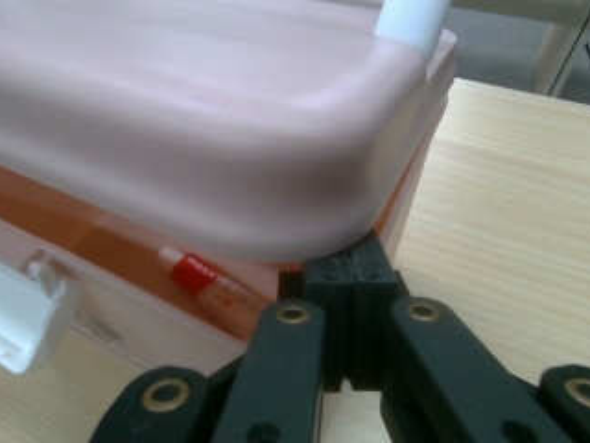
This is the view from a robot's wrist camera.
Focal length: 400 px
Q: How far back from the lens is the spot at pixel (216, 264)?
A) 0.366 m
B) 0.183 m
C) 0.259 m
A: C
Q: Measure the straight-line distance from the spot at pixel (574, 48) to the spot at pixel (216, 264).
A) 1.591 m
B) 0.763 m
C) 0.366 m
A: A
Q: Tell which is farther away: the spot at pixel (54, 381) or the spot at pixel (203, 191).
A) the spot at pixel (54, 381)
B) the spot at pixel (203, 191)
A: A
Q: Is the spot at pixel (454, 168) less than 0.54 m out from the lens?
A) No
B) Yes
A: B
